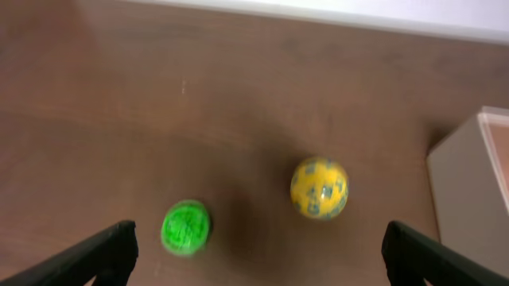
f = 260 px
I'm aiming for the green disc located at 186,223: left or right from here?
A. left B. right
A

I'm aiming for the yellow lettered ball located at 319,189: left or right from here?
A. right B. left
A

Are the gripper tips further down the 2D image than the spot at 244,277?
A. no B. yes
A

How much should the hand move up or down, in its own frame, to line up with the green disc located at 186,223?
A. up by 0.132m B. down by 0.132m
B

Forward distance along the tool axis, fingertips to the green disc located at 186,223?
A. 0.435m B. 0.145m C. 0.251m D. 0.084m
B

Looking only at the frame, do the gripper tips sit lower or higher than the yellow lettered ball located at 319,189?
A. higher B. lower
B

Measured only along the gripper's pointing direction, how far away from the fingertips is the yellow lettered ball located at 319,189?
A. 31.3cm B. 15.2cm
B

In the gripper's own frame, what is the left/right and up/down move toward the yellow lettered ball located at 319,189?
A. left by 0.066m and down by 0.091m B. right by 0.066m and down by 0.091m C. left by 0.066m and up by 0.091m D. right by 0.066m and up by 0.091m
B

